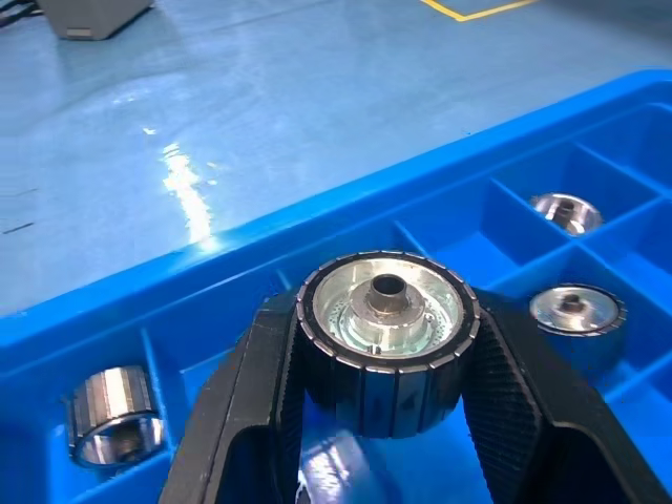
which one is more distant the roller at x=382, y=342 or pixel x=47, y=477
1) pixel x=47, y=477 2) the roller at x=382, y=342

1) pixel x=47, y=477

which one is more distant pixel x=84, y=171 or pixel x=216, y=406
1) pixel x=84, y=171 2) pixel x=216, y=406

1) pixel x=84, y=171

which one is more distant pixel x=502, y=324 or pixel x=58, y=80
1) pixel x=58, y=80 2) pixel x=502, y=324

1) pixel x=58, y=80

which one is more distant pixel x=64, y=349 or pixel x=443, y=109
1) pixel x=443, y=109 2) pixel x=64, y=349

1) pixel x=443, y=109

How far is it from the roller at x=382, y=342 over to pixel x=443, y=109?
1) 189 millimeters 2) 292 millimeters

2) 292 millimeters

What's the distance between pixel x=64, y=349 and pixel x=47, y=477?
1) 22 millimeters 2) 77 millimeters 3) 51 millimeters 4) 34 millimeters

3) 51 millimeters

